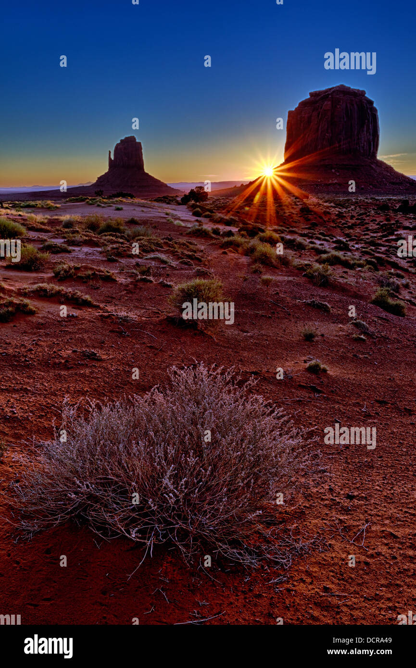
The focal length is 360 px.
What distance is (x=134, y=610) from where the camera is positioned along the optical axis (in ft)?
7.21

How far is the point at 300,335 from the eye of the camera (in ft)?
29.0

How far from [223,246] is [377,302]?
934cm

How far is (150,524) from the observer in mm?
2660

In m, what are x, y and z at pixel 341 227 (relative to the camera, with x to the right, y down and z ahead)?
(12.91, -10.37, 35.31)

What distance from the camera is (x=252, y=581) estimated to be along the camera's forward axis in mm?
2514

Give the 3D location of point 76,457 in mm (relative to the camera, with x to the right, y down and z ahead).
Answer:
(-1036, 973, 2875)

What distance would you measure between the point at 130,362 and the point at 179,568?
404cm

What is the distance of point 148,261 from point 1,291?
6.47 m

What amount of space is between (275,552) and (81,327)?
582 centimetres

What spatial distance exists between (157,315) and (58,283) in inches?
132

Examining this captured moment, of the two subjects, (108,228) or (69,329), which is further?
(108,228)

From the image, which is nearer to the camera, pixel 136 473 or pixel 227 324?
pixel 136 473

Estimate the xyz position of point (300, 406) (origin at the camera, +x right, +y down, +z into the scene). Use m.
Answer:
(1.41, 1.11, 5.54)

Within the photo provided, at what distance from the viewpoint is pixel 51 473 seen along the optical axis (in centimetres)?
284

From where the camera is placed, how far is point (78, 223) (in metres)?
22.2

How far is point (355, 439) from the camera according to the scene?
483 cm

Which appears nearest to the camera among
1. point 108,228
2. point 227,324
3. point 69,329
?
point 69,329

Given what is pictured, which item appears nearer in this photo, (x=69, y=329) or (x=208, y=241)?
(x=69, y=329)

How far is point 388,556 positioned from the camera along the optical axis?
9.60 ft

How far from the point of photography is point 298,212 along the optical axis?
42.3 metres

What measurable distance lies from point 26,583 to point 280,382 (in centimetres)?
469

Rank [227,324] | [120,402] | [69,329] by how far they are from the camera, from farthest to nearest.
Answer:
[227,324]
[69,329]
[120,402]
